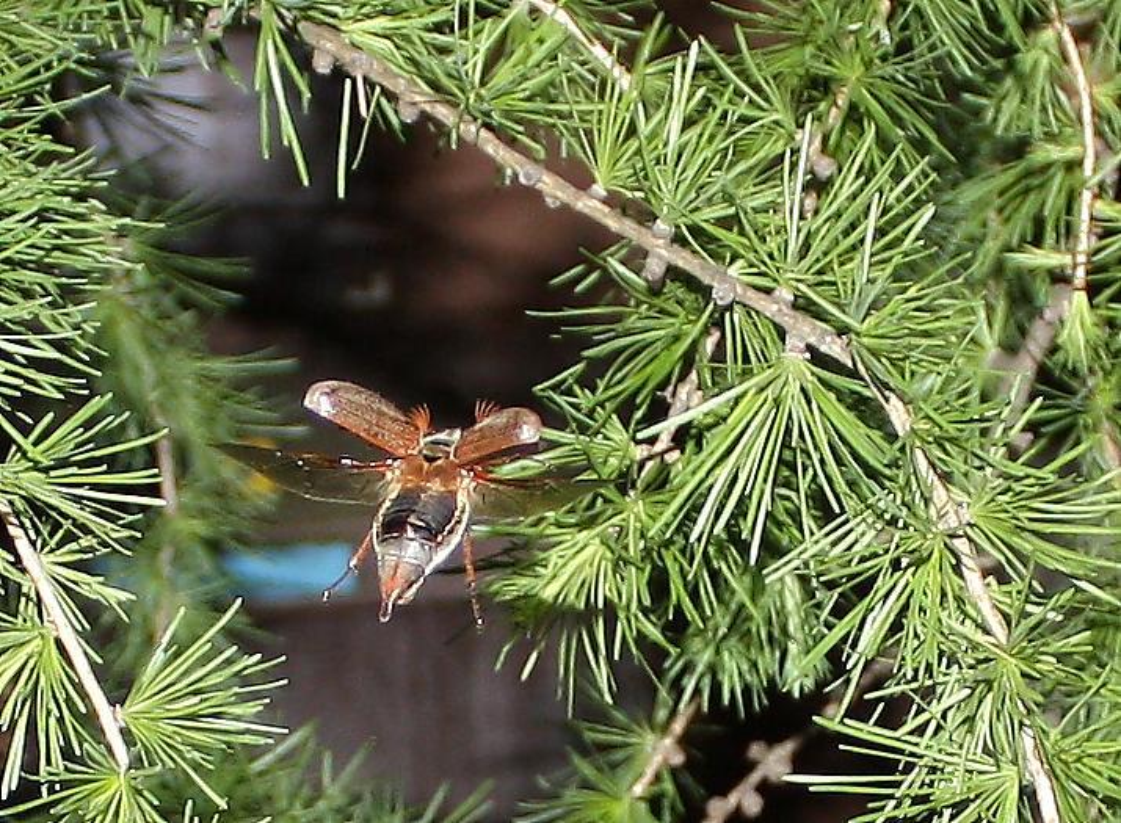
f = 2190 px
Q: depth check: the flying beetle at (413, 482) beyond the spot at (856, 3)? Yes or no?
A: no
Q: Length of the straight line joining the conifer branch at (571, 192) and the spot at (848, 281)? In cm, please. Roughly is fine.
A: 5cm
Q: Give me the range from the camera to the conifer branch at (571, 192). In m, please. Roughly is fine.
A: 0.32m
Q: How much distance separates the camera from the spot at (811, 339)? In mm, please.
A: 318mm
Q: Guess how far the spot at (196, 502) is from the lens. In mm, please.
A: 447mm
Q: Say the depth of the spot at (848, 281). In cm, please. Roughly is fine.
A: 33cm
